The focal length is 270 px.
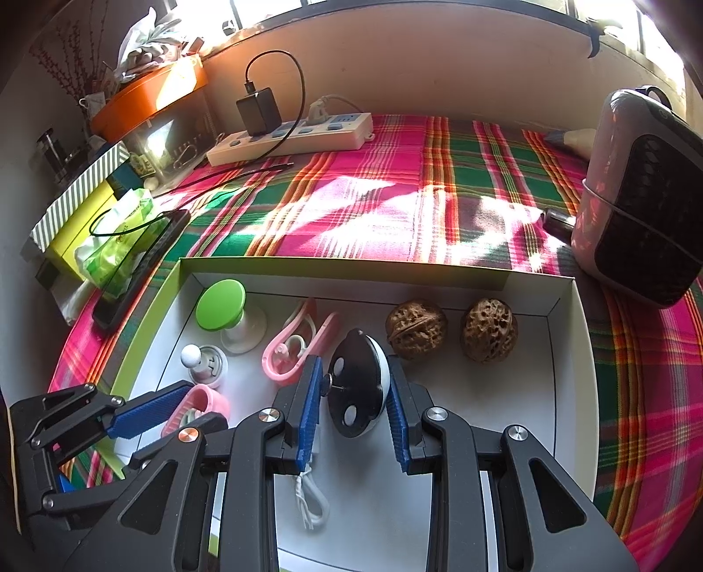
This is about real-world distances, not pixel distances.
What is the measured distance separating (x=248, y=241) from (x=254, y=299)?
0.065 meters

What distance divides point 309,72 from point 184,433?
1.625 feet

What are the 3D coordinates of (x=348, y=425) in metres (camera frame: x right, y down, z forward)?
(-0.001, 0.055, 0.106)

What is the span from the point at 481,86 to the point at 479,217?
277mm

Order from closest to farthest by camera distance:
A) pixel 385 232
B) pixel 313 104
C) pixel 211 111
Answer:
pixel 385 232 < pixel 313 104 < pixel 211 111

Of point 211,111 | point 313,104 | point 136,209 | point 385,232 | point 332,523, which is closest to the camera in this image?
point 332,523

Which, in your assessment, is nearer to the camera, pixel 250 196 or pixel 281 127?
pixel 250 196

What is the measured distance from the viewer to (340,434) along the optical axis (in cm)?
11.5

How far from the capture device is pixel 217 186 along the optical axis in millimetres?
270

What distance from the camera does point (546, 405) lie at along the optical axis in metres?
0.100

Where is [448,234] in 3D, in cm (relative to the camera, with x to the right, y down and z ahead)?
(6.9, -4.2, 17.8)

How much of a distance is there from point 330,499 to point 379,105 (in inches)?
18.73

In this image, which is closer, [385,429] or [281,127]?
[385,429]

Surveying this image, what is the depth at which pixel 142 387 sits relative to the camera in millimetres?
130

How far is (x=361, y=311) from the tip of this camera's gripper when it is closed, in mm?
35

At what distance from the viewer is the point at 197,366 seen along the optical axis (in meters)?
0.127

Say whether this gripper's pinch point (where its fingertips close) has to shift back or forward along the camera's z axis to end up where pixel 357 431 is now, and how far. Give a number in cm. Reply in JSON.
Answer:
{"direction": "back", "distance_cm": 2.8}

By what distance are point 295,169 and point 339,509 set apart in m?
0.303

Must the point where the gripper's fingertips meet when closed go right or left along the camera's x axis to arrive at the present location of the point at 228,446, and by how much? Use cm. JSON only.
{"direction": "left", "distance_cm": 3.8}

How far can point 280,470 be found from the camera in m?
0.065

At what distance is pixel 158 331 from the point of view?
14.6 cm

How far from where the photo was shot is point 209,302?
137mm

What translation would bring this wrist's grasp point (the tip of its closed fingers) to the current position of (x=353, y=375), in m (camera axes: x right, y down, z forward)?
(0.000, -0.003, -0.020)

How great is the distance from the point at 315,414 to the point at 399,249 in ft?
0.395

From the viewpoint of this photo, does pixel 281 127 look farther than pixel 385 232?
Yes

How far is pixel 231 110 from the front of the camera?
413 millimetres

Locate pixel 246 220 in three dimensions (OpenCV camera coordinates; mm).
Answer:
(-96, -70, 232)
